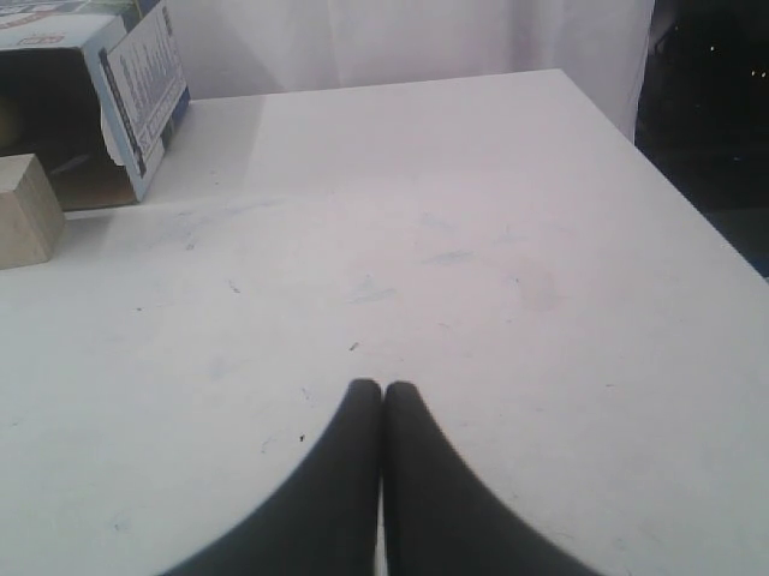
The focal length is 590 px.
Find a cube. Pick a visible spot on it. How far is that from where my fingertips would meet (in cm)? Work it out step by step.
Where the fingertips would meet: pixel (380, 421), depth ≈ 12.0 cm
Cube: pixel (23, 213), depth ≈ 35.9 cm
Ahead = object depth - fingertip depth = 35.9 - 12.0 = 23.9 cm
Right of the fingertips ≈ -21.5 cm
Down from the fingertips ≈ -6.3 cm
Total distance = √(ahead² + right² + down²) = √(23.9² + (-21.5)² + (-6.3)²) = 32.8 cm
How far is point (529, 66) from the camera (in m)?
0.64
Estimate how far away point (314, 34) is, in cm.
59.9
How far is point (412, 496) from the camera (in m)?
0.08
